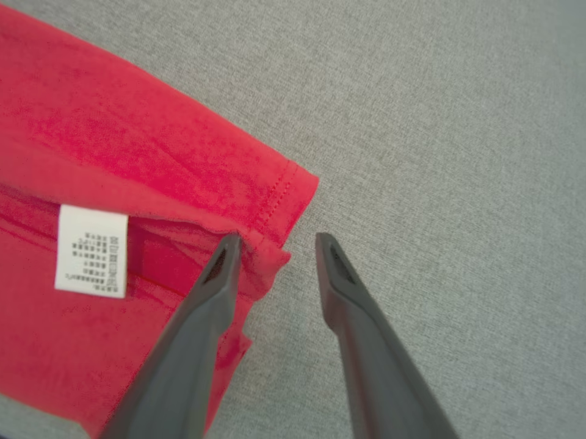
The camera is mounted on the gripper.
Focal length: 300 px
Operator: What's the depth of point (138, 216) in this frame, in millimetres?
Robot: 123 millimetres
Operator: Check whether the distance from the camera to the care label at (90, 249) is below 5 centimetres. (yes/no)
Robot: no
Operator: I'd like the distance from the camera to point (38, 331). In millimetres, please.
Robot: 115 millimetres
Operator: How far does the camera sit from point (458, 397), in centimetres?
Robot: 16.8 centimetres
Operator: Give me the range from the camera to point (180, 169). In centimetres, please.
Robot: 13.6 centimetres
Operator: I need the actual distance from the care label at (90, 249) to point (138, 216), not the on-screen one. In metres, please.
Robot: 0.023 metres
